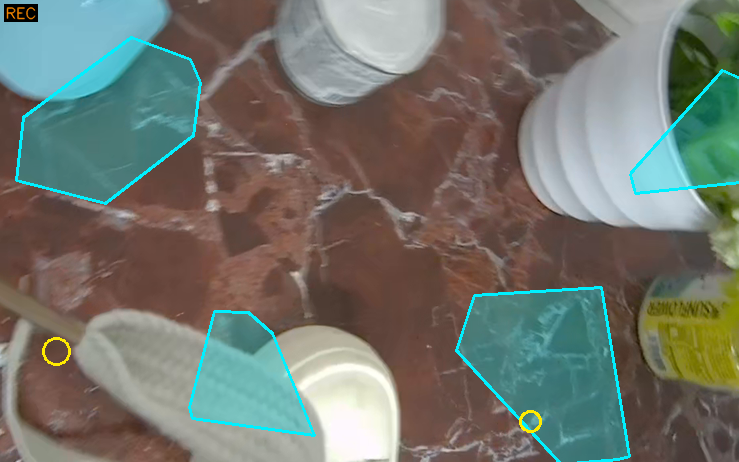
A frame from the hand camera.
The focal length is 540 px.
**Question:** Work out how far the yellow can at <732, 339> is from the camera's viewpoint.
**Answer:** 16.1 inches

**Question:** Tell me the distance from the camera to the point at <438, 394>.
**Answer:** 14.1 inches

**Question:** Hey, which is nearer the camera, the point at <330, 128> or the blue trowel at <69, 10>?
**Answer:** the blue trowel at <69, 10>

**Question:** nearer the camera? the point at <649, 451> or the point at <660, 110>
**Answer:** the point at <660, 110>

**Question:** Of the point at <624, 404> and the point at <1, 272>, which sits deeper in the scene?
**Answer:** the point at <624, 404>

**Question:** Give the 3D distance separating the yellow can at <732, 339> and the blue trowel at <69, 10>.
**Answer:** 17.9 inches

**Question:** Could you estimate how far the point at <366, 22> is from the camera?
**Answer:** 11.0 inches

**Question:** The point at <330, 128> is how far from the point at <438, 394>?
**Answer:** 6.8 inches

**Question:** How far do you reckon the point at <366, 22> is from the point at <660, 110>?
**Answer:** 6.3 inches

